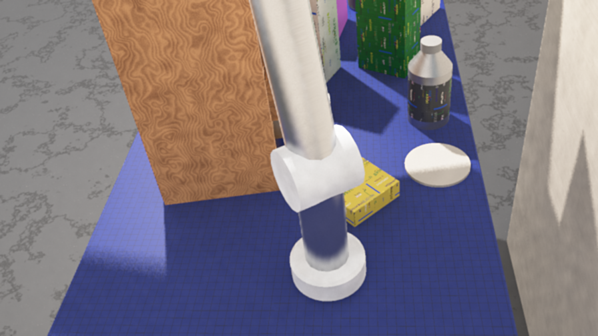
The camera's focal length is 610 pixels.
Quick one: depth of the coaster seen at [437, 165]?
=> Approximately 87.4 cm.
What's the camera's distance to the bottle seen at [429, 86]?
=> Approximately 88.9 cm.
Distance from camera to the point at [490, 121] minus distance to the point at [330, 233]: what is it?
=> Approximately 169.8 cm.
By how much does the camera's distance to the point at [441, 79] exceed its distance to the point at [299, 90]?
=> Approximately 31.5 cm.
The point at [350, 22] or the point at [213, 174]: which one is nearer the camera?
=> The point at [213, 174].
Is the separation between the point at [412, 329] and the camera under 30 cm?
=> No.
